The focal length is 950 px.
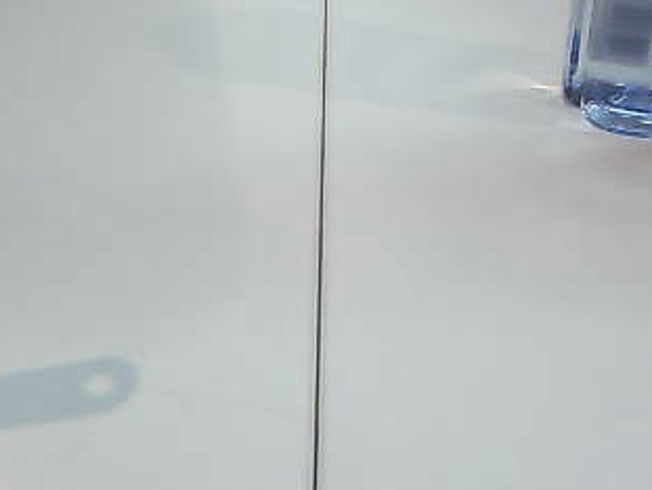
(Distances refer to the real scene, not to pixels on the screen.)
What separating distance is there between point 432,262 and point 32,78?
20.3 cm

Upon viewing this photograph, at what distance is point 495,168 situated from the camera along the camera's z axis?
0.349 metres

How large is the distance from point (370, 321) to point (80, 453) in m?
0.090

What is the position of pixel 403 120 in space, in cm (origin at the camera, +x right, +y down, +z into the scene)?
(3.1, -4.9, 37.5)

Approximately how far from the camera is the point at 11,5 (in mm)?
464

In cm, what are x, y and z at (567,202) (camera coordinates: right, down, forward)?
(8.5, -1.5, 33.2)

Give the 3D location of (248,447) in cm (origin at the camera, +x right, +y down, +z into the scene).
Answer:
(-2.0, 5.3, 25.4)

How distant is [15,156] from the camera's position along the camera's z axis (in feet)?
1.196

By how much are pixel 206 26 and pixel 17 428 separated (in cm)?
23.7

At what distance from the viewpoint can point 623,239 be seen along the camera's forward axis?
0.314m

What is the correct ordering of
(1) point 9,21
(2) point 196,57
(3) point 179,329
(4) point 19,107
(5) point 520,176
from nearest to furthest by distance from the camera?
(3) point 179,329 < (5) point 520,176 < (4) point 19,107 < (2) point 196,57 < (1) point 9,21

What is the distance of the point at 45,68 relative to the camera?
416 mm

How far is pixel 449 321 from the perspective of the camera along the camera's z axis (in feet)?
0.941

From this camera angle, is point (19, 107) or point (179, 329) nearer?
point (179, 329)

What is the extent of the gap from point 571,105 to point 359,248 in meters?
0.123

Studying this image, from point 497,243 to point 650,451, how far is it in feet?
0.297

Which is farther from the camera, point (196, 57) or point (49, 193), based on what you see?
point (196, 57)

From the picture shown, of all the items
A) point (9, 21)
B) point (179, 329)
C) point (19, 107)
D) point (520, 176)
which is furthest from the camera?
point (9, 21)

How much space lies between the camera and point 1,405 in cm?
26.8

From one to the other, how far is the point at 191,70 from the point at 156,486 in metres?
0.216

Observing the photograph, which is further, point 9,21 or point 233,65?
point 9,21

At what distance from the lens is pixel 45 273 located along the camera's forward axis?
1.019 ft

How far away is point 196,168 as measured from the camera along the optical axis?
0.353m
